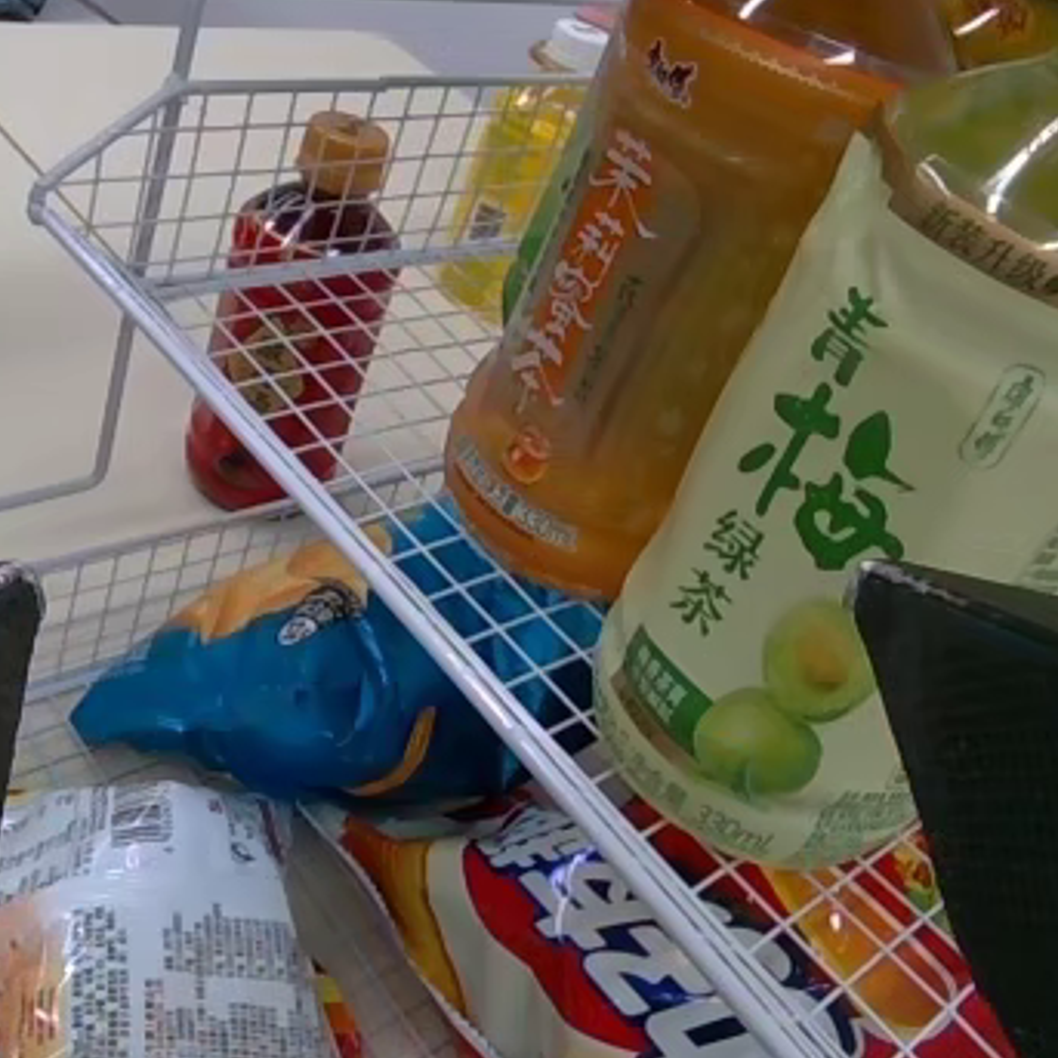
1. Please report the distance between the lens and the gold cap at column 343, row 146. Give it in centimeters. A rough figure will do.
Approximately 41 centimeters.
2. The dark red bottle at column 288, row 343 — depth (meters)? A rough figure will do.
Approximately 0.40 meters.
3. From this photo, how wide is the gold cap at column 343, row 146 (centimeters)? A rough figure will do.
Approximately 3 centimeters.
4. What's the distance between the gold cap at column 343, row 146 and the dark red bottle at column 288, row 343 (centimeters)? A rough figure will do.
Approximately 7 centimeters.
